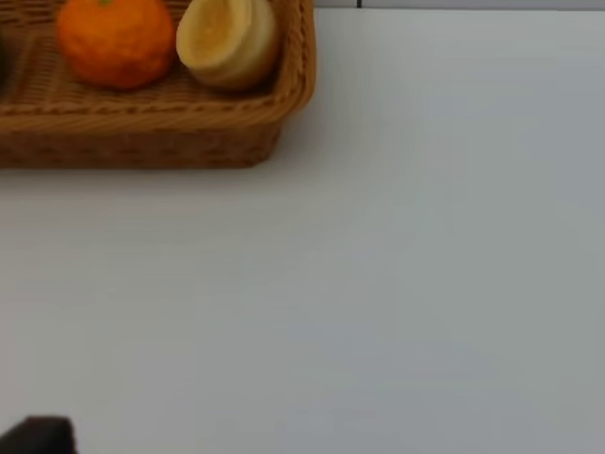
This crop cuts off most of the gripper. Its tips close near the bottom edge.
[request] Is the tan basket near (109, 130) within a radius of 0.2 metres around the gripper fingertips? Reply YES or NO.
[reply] NO
